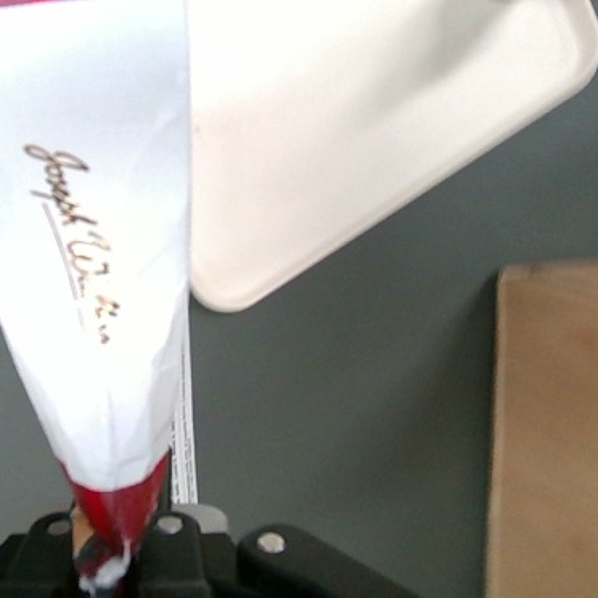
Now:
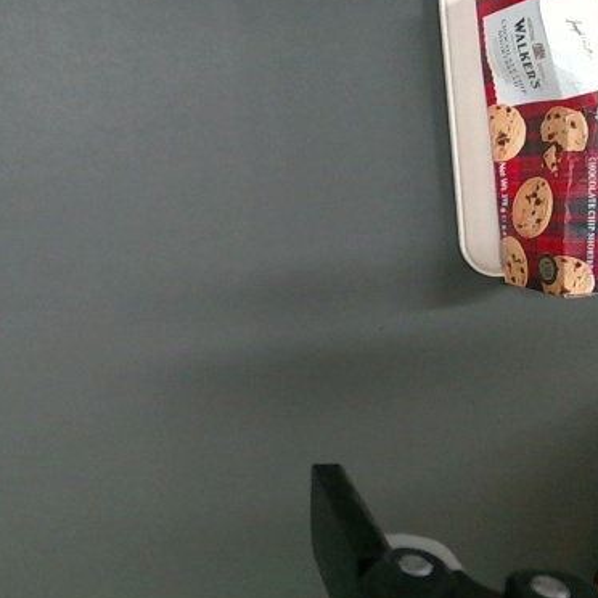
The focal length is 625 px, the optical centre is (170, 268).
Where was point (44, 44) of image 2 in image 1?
out of view
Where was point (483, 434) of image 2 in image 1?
[314, 448]
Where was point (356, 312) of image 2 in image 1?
hidden
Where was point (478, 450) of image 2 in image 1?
[317, 464]
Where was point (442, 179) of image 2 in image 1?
hidden
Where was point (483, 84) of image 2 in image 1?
hidden
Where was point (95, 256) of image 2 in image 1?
out of view
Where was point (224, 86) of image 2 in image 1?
out of view
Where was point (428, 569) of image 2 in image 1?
on the gripper
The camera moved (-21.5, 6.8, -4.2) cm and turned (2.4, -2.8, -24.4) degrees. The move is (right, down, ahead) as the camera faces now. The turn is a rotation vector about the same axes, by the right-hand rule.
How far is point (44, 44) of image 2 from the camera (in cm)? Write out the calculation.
Match in image 1: out of view, so can't triangulate
Depth ≈ 50.1 cm
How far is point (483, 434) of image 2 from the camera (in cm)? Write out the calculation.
Match in image 1: (314, 448)
Lens distortion: small
Corrected for the turn = (314, 448) rotated by (-2.4, 2.8, 24.4) degrees = (253, 529)
Parallax in x = 253 - 483 = -230 px
Pixels from centre = 253 - 170 = 83 px
Depth = (focal length * move right - pixels from centre * move ahead) / parallax = (625 * (-21.5) - 83 * (-4.2)) / (-230) = (-13437.5 - (-348.6)) / (-230) = -13088.9 / (-230) = 56.9 cm
